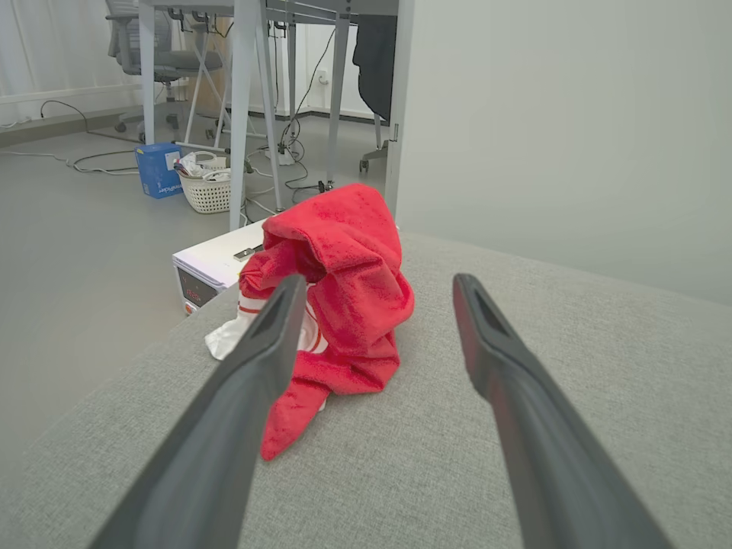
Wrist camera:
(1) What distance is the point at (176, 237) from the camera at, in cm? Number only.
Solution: 125.9
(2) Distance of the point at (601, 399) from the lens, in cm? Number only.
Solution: 27.4
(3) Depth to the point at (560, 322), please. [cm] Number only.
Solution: 34.7
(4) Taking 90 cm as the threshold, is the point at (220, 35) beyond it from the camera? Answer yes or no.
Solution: Yes.
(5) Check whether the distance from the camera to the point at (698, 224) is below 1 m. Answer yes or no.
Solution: Yes.
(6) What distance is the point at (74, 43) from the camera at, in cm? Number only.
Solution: 221.7
